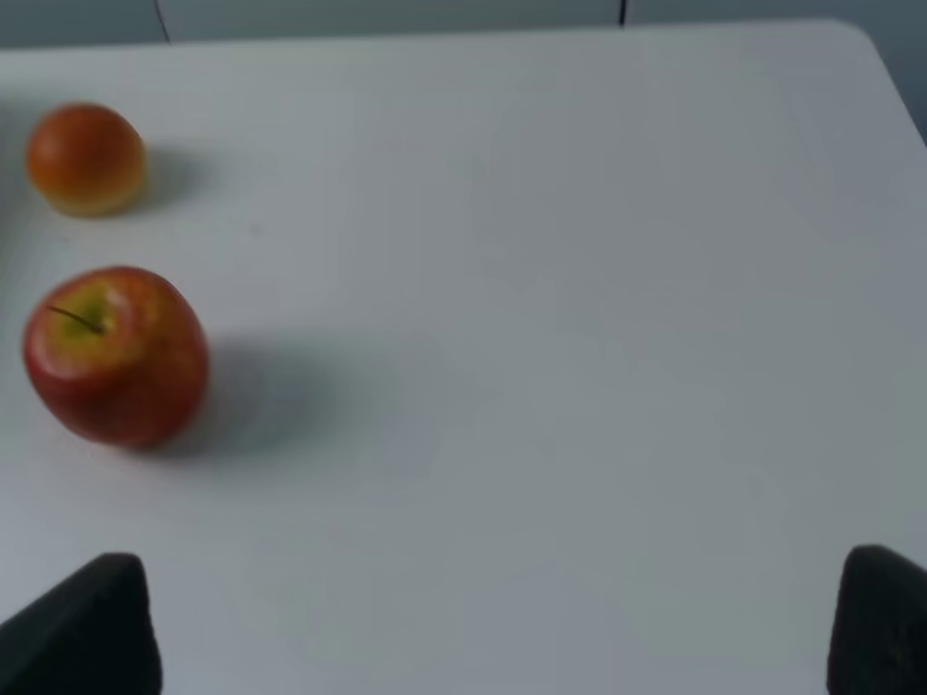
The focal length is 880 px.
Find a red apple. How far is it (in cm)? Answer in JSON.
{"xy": [113, 355], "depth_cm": 38.5}
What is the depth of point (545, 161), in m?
0.54
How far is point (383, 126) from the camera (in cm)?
55.8
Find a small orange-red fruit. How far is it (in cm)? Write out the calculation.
Pixel: (84, 157)
Endpoints: (86, 103), (86, 216)
Apparent size = 216 - 103 = 113 px
Actual size: about 6.3 cm
Distance = focal length * actual size / apparent size = 880 * 6.3 / 113 = 49.1 cm
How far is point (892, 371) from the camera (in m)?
0.45
